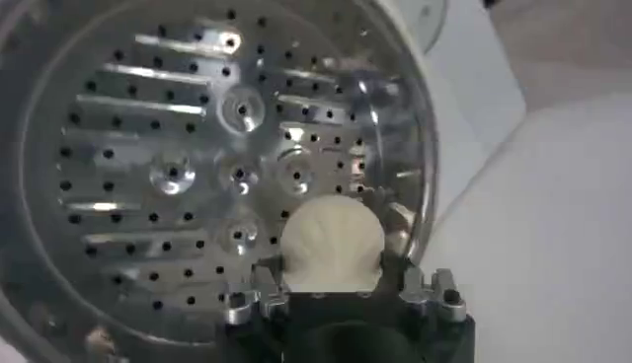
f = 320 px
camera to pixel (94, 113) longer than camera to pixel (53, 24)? yes
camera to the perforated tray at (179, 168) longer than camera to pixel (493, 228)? no
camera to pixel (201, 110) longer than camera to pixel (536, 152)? no
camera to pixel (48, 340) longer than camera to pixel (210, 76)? no
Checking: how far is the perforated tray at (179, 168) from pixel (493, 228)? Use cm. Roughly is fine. 45 cm
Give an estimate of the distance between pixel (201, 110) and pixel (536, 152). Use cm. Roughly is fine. 56 cm
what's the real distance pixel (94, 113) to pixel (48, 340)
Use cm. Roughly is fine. 14 cm
